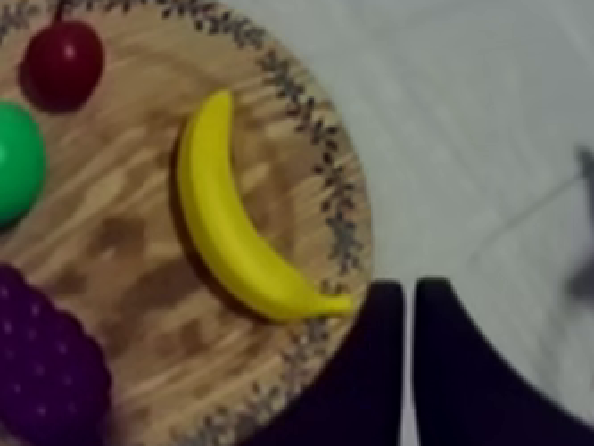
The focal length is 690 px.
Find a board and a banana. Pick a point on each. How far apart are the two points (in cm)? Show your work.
Board: pixel (122, 222), depth: about 39.6 cm
Banana: pixel (222, 216), depth: about 38.8 cm
Gap in the image plane: about 6.7 cm
Depth gap = 39.6 - 38.8 = 0.8 cm
Total distance = sqrt(gap in the image plane^2 + depth gap^2) = sqrt(6.7^2 + 0.8^2) = 6.7 cm
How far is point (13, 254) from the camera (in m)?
0.35
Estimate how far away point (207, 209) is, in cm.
38.7
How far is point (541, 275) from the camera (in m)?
0.51
